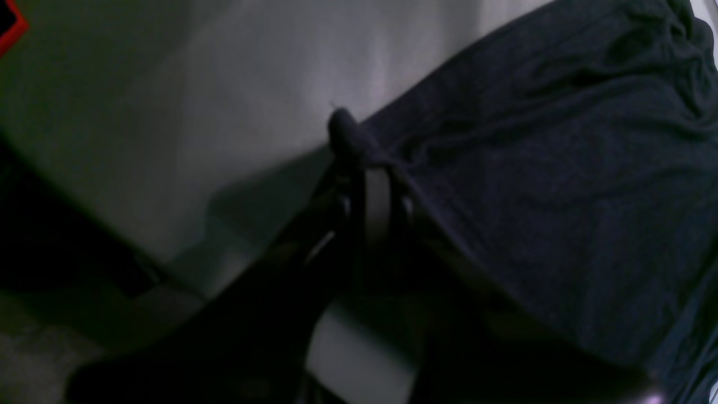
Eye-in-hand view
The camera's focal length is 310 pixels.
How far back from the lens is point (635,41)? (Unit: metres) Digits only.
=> 0.274
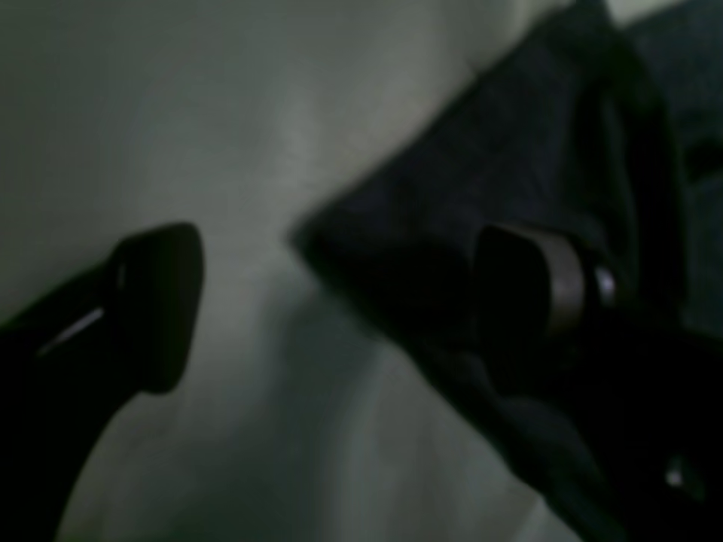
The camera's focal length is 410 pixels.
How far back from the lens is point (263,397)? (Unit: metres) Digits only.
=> 0.136
